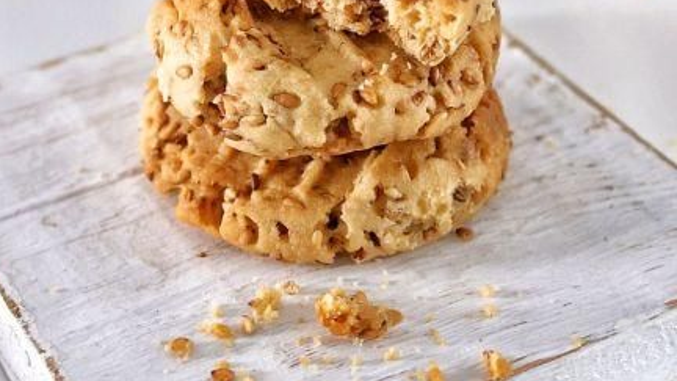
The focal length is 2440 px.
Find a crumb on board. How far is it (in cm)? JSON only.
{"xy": [354, 315], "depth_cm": 39.2}
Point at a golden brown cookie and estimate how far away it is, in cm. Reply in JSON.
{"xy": [326, 185], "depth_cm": 41.1}
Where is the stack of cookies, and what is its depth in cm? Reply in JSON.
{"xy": [318, 47], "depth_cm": 40.8}
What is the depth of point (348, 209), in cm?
40.5
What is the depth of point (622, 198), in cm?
42.0
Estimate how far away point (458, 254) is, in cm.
41.1
